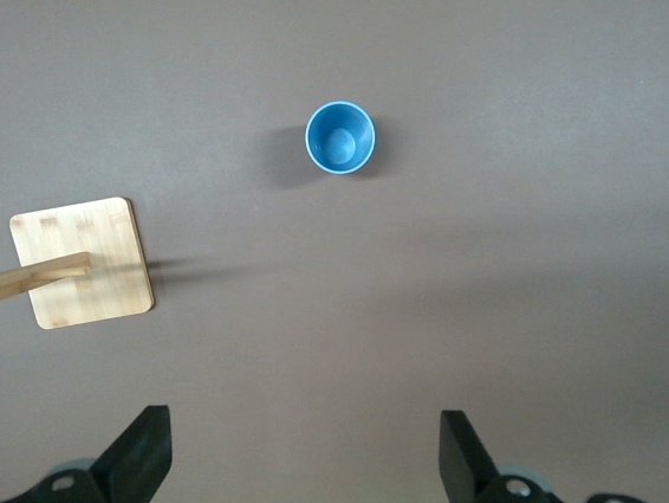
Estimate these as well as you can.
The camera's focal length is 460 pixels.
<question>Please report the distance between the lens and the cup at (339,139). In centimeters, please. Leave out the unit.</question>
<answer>61.8</answer>
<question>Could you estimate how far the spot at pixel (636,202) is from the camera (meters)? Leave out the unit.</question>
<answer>0.649</answer>
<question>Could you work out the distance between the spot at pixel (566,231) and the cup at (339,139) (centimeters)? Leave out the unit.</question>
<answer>34.7</answer>
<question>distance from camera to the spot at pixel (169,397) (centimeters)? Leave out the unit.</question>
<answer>65.7</answer>
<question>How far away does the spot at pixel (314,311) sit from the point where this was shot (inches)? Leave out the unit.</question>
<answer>25.6</answer>
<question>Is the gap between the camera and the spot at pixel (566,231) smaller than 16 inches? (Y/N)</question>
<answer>N</answer>
